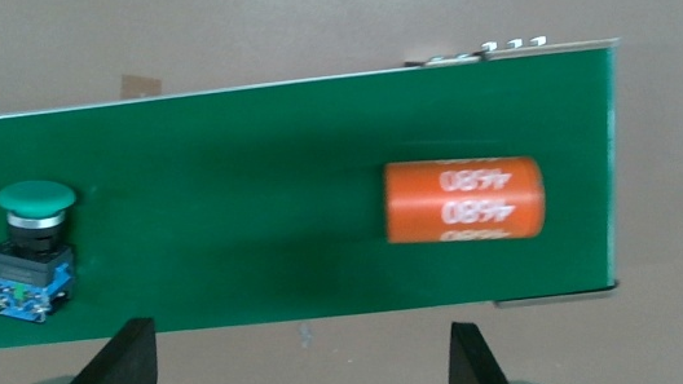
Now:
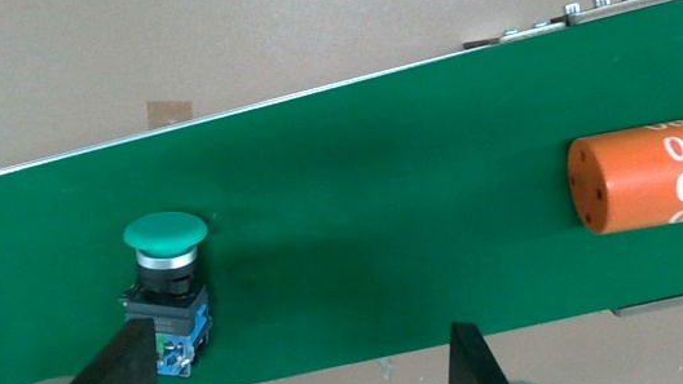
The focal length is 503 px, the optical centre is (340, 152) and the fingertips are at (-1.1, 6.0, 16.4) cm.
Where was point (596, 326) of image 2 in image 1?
[481, 315]
